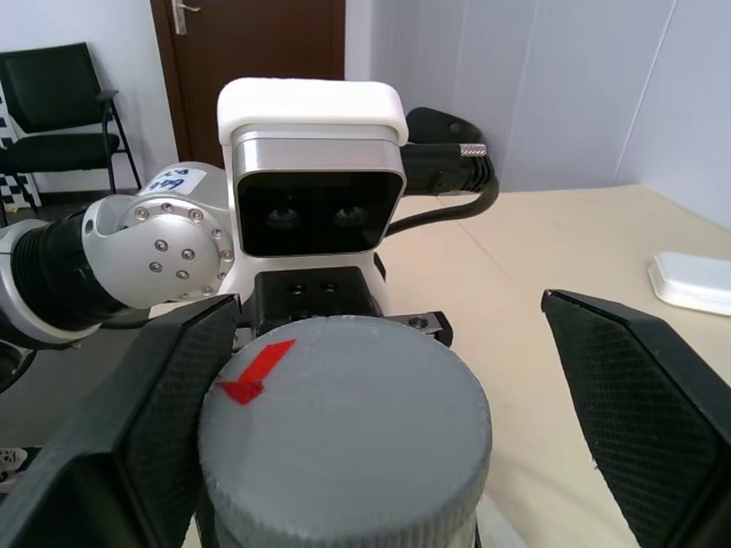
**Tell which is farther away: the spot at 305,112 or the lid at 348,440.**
The spot at 305,112.

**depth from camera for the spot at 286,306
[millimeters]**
Roughly 130 millimeters.

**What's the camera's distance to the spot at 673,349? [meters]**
Roughly 0.067 meters.

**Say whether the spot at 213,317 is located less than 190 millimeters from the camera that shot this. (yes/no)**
Yes.

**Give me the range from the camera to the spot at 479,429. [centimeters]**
Roughly 7.2 centimeters.

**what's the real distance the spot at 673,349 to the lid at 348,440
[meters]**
Roughly 0.051 meters.

